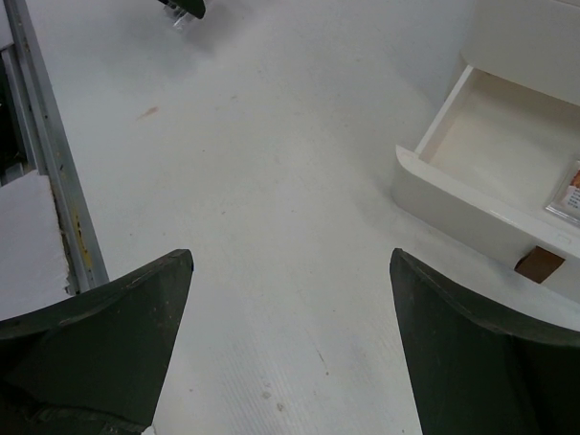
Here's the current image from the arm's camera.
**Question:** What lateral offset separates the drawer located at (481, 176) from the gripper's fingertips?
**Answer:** 17.3 centimeters right.

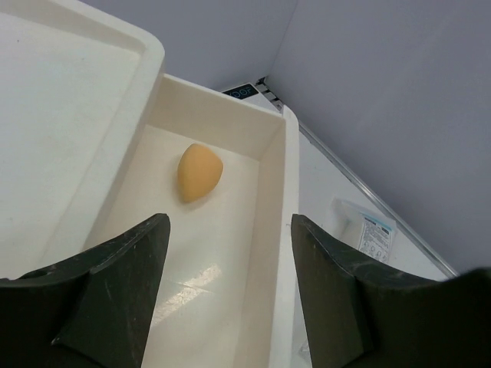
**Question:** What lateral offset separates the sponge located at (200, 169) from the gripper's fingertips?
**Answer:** 3.0 centimeters left.

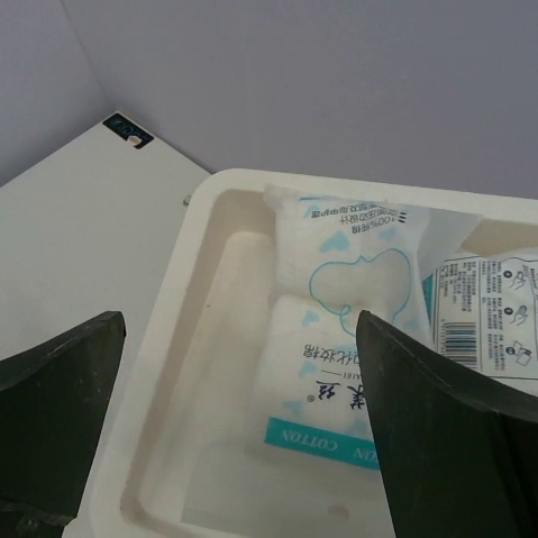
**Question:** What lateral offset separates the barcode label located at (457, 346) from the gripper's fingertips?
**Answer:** 8.9 centimeters right.

